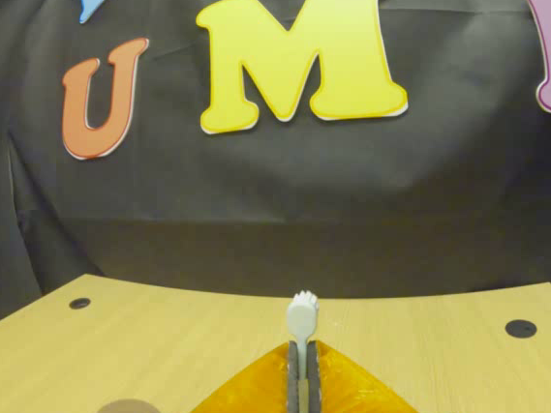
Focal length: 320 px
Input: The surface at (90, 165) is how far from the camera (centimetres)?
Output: 62.2
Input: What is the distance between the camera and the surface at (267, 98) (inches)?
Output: 19.6
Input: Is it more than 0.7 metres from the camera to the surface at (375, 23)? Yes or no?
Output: no
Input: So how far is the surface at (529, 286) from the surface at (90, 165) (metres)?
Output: 0.960
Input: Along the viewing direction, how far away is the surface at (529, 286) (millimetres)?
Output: 413
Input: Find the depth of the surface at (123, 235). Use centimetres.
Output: 61.3
